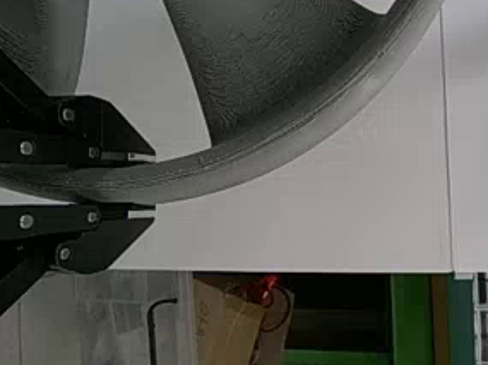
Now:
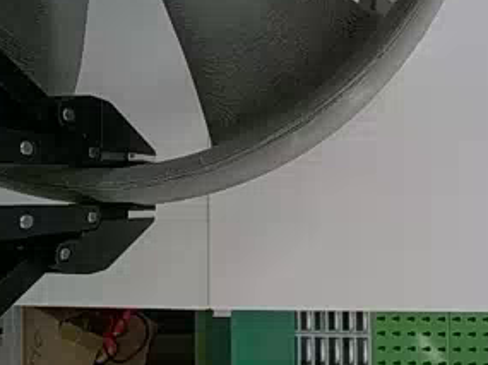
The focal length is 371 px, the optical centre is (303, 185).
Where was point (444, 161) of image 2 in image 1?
out of view
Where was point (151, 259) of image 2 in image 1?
[392, 226]
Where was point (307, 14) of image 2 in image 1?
moved
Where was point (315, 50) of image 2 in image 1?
moved
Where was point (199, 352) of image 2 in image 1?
[397, 317]
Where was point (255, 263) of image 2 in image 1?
out of view
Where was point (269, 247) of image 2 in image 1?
out of view
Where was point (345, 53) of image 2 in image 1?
moved
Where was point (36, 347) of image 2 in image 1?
[204, 315]
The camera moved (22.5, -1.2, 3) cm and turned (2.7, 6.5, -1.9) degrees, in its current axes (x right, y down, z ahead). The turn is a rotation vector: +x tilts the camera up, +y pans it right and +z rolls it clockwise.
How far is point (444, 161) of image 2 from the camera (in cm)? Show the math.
In image 1: out of view, so can't triangulate
Estimated depth: about 39.9 cm
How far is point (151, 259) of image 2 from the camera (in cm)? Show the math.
In image 1: (392, 226)
Lens distortion: small
With the camera's turn undone = (392, 226) rotated by (-2.7, -6.5, 1.9) degrees = (347, 245)
Parallax in x = 347 - 151 = 196 px
Pixels from centre = 347 - 303 = 44 px
Depth = (focal length * move right - pixels from centre * move ahead) / parallax = (371 * 22.5 - 44 * 3) / 196 = (8347.5 - 132) / 196 = 8215.5 / 196 = 41.9 cm
